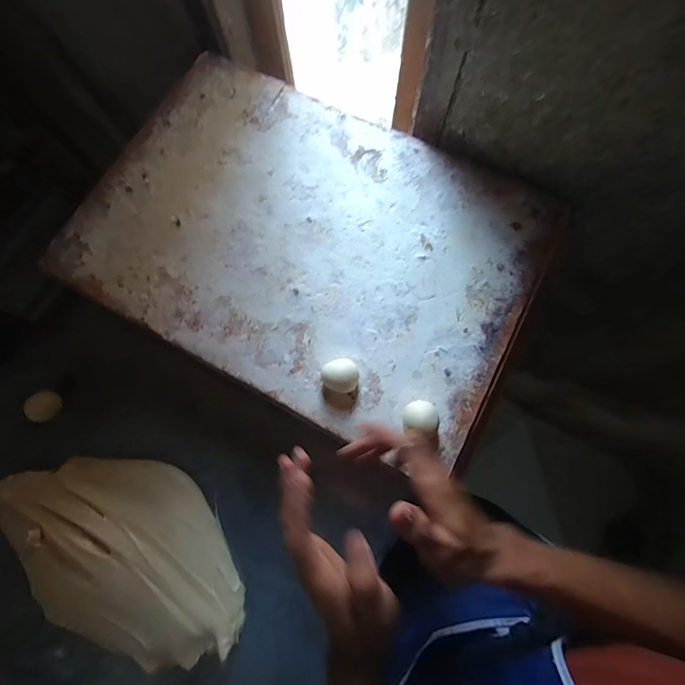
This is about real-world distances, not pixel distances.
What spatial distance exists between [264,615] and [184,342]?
0.370m

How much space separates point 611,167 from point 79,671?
3.108 feet

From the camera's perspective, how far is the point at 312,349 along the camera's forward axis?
1.437ft

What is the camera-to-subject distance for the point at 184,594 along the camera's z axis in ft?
1.421

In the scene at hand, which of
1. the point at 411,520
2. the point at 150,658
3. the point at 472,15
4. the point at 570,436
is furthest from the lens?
the point at 570,436

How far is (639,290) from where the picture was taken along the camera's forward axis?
2.040 feet

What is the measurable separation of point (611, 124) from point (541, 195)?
0.335 feet

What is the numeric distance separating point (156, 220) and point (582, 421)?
1.381m

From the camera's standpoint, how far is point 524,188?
50.1 cm

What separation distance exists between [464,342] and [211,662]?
50.6 cm

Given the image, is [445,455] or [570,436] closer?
[445,455]

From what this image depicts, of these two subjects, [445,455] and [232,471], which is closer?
[445,455]

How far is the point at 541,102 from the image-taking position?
16.36 inches

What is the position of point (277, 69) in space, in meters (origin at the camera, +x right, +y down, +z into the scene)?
(-0.122, -0.515, 0.655)

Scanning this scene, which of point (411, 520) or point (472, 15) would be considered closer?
point (411, 520)

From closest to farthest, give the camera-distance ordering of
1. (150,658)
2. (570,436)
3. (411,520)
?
1. (411,520)
2. (150,658)
3. (570,436)

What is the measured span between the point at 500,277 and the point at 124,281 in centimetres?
50.1

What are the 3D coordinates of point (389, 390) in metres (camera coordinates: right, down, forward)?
(0.057, 0.059, 0.423)

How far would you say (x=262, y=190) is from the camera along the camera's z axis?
0.498 meters

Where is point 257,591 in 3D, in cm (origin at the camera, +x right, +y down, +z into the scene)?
(-11.3, 33.0, 46.0)

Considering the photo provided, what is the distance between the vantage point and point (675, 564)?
1.245 metres

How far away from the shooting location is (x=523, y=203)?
489mm

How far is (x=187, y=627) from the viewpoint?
42.3cm
